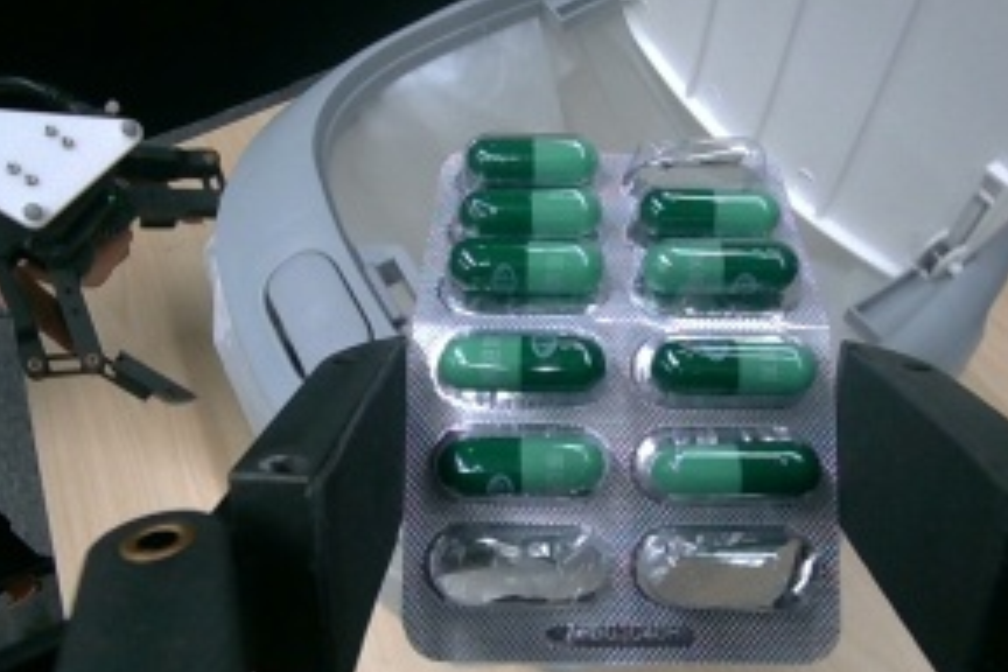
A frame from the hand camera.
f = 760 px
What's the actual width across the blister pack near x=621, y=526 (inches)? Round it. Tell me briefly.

The blister pack near x=621, y=526 measures 2 in across.

